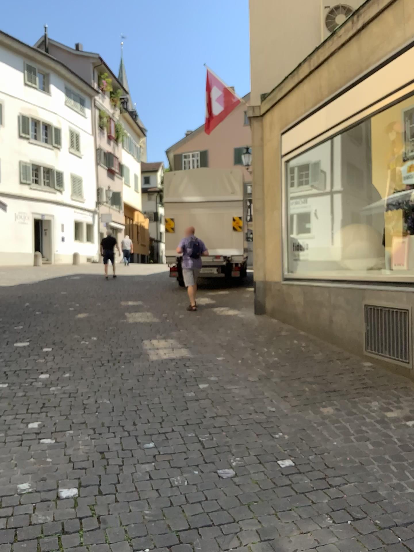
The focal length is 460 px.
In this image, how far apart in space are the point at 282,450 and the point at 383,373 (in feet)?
6.86

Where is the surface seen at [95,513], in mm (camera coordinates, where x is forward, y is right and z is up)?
(2393, -584, -1233)

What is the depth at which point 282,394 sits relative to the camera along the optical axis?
4.22 m

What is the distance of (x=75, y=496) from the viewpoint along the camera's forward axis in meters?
2.54

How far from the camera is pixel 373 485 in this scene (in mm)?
2730

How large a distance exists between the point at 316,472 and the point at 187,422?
1106 millimetres

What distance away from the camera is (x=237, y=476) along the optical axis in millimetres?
2812

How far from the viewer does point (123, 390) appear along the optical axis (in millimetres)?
4324

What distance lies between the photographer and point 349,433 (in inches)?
135

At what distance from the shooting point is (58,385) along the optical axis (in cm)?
439

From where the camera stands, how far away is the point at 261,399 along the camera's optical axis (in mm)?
4113

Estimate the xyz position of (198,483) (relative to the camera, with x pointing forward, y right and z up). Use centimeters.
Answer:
(273, -6, -123)

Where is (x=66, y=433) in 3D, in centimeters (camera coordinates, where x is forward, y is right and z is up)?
(335, -102, -115)

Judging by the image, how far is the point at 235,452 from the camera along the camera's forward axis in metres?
3.11
